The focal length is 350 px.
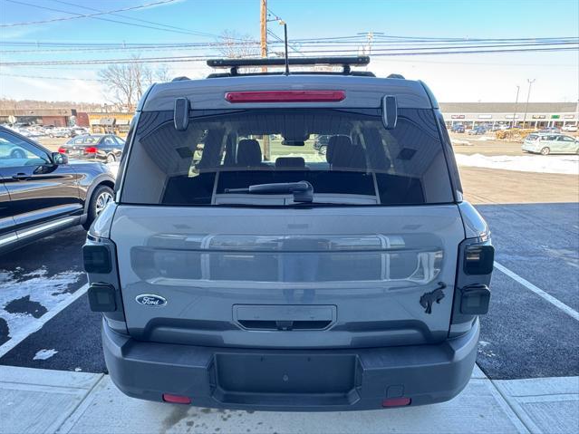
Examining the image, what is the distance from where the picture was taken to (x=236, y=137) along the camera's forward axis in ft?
6.04

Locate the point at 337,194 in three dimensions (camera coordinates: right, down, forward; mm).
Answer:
(222, -105, 1606)

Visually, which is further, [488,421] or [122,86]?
[122,86]

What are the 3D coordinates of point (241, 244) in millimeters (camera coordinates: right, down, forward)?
(-205, 115, 1478)

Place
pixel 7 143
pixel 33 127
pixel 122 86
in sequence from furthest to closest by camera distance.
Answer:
pixel 33 127
pixel 122 86
pixel 7 143

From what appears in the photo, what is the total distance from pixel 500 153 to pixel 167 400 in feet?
98.6

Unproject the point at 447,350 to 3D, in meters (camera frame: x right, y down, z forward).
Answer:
(0.73, 0.62, 1.61)

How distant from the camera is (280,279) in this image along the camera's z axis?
150 centimetres

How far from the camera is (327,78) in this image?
1.66 m

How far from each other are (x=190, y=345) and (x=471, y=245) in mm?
1353

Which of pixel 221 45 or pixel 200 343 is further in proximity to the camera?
pixel 221 45

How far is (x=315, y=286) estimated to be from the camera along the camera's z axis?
1.51m

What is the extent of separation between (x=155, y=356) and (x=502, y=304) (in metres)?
3.51

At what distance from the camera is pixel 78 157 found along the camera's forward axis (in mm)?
16528

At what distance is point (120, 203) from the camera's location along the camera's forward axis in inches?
63.0

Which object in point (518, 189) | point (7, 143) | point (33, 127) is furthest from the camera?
point (33, 127)

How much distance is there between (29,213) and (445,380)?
15.9 ft

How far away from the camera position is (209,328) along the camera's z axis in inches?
62.9

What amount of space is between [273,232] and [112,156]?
62.9 ft

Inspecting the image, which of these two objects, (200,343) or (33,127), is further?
(33,127)

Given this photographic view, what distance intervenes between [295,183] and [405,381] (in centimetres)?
100

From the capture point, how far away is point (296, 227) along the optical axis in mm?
1467

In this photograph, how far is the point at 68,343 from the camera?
2958 mm
